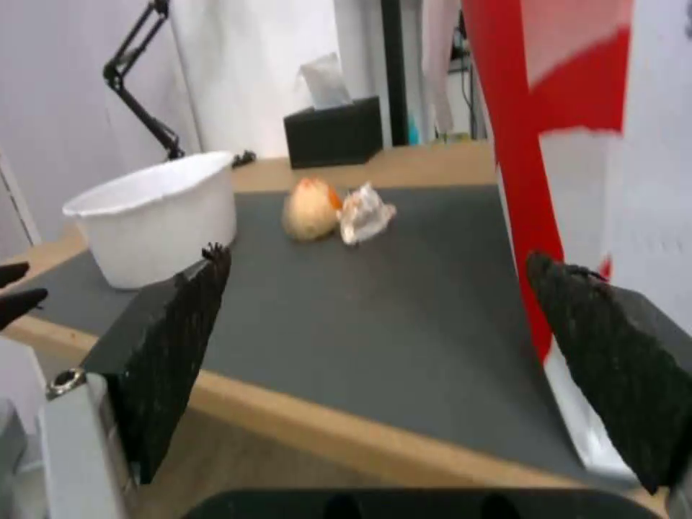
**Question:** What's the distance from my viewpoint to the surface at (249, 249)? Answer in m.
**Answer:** 0.518 m.

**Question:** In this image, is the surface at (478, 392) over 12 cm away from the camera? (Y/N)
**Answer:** Y.

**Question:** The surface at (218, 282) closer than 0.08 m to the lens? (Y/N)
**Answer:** N.

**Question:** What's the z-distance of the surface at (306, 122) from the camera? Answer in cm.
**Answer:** 80.3 cm.

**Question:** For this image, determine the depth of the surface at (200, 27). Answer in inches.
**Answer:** 39.1 in.

